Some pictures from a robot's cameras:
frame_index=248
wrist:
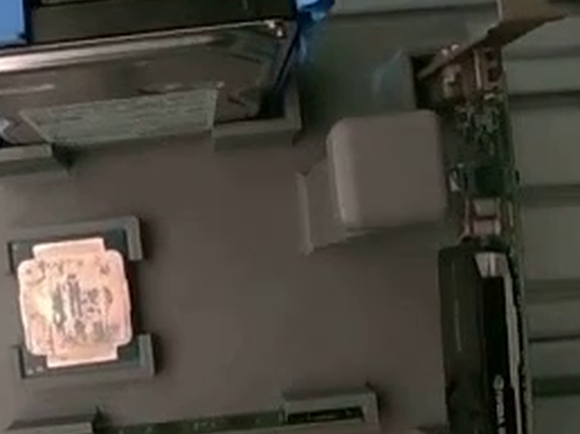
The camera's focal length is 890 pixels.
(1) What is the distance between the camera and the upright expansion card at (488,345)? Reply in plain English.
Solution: The depth at the upright expansion card at (488,345) is 0.298m.
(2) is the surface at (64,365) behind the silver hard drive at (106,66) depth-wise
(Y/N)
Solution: Y.
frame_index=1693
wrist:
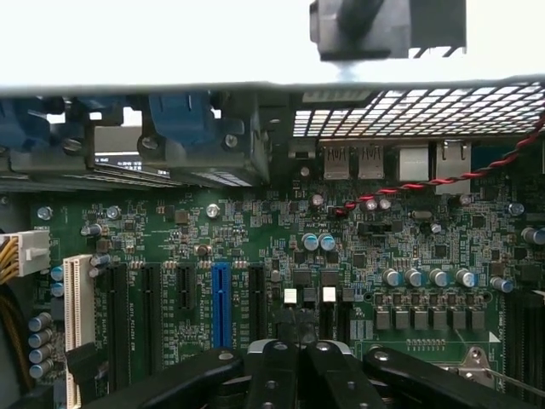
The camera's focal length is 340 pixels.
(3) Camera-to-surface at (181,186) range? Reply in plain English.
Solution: From the viewpoint of this photo, the surface at (181,186) is 0.191m away.
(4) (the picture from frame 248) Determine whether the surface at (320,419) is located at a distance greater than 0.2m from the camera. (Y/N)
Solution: Y.
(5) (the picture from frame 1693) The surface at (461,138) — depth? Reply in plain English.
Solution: The distance between the lens and the surface at (461,138) is 0.155m.
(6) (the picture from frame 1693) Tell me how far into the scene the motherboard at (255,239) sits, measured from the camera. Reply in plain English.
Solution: The camera is separated from the motherboard at (255,239) by 0.193m.
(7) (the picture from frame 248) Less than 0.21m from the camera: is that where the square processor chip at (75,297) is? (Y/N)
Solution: N.
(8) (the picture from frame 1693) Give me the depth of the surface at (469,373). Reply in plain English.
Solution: The distance between the lens and the surface at (469,373) is 0.183m.
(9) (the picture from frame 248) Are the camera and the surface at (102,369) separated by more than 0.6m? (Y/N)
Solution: N.
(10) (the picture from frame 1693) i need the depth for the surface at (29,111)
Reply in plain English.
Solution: The surface at (29,111) lies at roughly 0.074m from the camera.
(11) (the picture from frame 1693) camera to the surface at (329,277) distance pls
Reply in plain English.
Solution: The distance between the lens and the surface at (329,277) is 0.186m.
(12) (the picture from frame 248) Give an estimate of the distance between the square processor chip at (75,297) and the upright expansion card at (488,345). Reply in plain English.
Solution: distance from the square processor chip at (75,297) to the upright expansion card at (488,345) is roughly 0.157m
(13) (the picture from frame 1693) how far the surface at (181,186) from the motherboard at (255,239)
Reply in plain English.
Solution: Measured in 3D, the distance from the surface at (181,186) to the motherboard at (255,239) is 0.052m.
